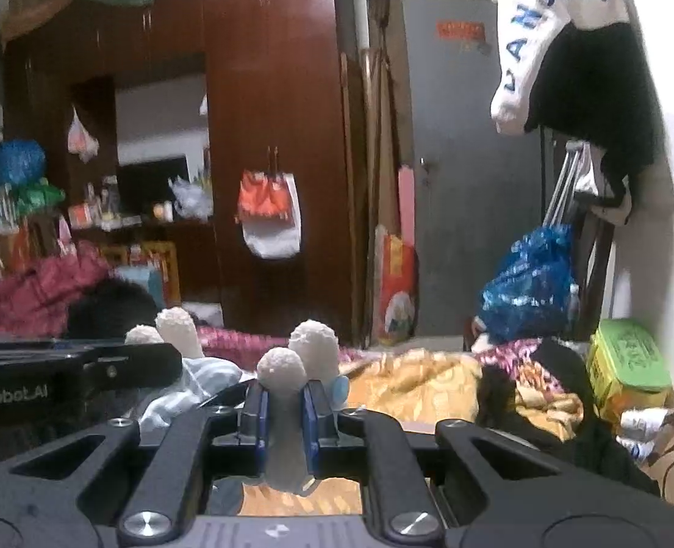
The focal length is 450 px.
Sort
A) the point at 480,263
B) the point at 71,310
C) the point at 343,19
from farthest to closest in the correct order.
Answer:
the point at 480,263 → the point at 343,19 → the point at 71,310

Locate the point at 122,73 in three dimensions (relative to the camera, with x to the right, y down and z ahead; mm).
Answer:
(-1350, -1316, 2506)

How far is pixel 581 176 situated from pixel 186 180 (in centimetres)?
234.7

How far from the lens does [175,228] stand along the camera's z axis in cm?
262.1

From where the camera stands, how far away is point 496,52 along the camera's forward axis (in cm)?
223.8

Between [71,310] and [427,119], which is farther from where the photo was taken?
[427,119]

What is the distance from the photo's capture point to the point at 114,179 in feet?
9.93

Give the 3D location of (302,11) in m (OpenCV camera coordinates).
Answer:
(-0.147, -1.386, 2.121)

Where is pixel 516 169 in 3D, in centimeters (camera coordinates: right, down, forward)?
(102.3, -58.7, 239.1)

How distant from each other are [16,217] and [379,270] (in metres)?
2.38

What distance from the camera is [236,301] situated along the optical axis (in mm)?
2586

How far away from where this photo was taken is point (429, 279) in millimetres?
2616

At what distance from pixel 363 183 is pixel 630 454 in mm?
1968

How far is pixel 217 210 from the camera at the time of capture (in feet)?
8.21

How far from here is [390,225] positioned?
2.60 m

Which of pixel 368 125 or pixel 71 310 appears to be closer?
pixel 71 310

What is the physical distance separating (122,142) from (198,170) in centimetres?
77.1

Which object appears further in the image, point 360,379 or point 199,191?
point 199,191

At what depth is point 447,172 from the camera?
2467mm

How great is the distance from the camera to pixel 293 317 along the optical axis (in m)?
2.52

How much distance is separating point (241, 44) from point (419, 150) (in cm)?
114.4

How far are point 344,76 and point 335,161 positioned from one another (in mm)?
456

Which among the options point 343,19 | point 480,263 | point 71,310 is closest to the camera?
point 71,310
